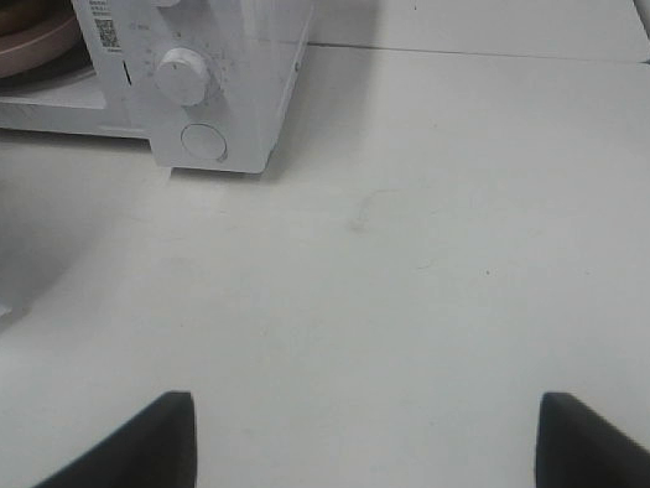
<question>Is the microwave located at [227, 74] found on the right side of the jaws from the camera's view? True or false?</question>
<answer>False</answer>
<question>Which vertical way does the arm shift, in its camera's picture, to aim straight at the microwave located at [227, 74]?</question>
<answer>Up</answer>
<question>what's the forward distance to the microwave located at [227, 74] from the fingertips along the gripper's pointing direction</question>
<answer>377 mm</answer>
